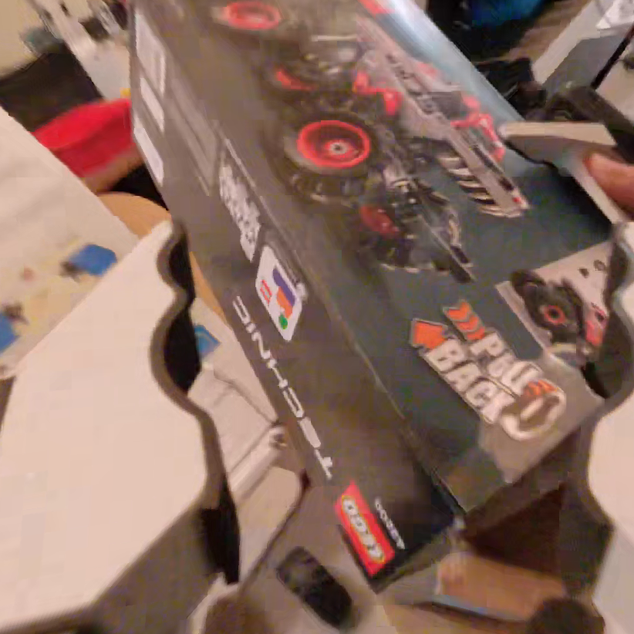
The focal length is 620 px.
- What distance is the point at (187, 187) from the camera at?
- ~28.8 cm
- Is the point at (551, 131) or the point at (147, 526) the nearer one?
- The point at (147, 526)
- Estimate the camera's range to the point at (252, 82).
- ~25.0 cm
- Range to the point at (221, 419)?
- ~47.4 cm
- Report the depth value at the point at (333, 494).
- ~23.2 cm
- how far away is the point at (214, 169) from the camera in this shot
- ~25.3 cm
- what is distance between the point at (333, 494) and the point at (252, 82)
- ~16.3 cm
